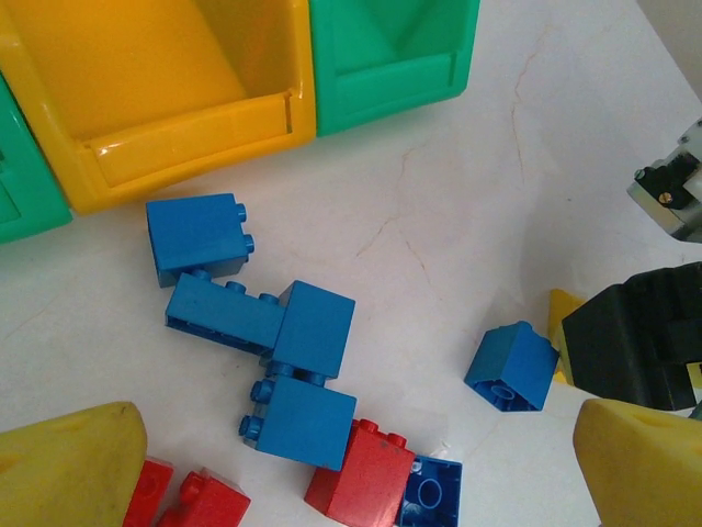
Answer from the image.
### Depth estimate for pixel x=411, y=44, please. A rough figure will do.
Approx. 29 cm.

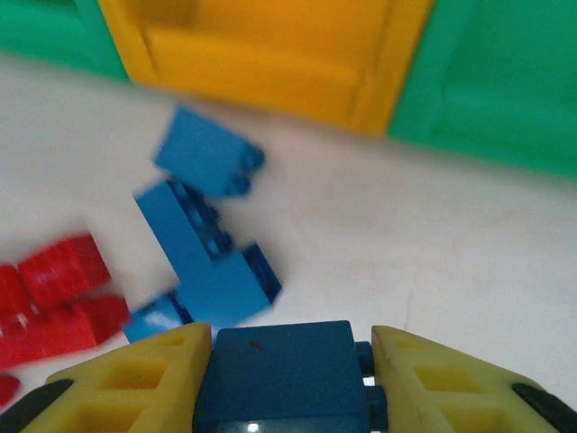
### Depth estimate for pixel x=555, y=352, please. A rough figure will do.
Approx. 18 cm.

